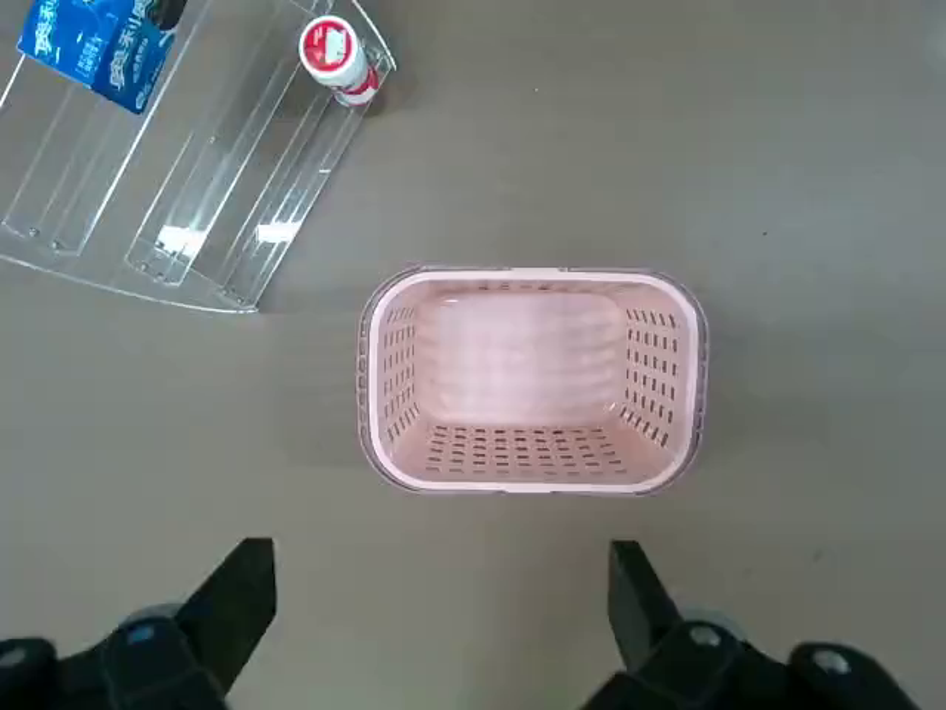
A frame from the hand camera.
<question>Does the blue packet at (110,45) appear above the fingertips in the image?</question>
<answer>Yes.</answer>
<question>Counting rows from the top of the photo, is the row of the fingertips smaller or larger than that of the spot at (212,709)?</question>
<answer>Smaller.</answer>
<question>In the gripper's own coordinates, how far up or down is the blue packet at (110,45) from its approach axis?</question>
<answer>Up: 233 mm.</answer>
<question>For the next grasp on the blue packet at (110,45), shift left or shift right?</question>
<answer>Left.</answer>
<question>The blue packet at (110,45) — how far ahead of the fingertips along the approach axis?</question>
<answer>253 mm.</answer>
